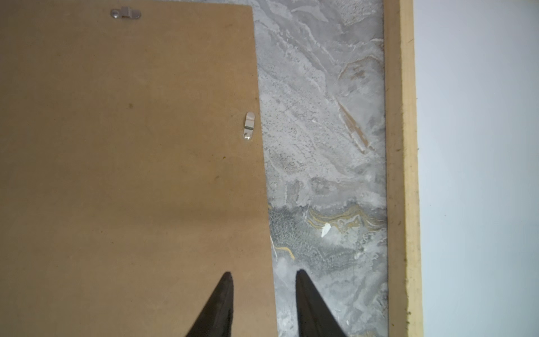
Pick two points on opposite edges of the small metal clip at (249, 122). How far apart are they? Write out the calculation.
Physical size ≈ 2.3 cm
Endpoints: (247, 139), (251, 112)
Size in the image = √((251 − 247)² + (139 − 112)²) = 27 px
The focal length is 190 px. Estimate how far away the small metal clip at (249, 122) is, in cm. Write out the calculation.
Distance = focal length × physical size ÷ size in the image = 190 × 2.3 ÷ 27 = 16.2 cm
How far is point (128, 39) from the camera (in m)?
0.158
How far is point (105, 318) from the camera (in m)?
0.142
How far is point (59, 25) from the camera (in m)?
0.152
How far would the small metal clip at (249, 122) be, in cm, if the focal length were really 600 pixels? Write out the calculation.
Distance = focal length × physical size ÷ size in the image = 600 × 2.3 ÷ 27 = 51.1 cm
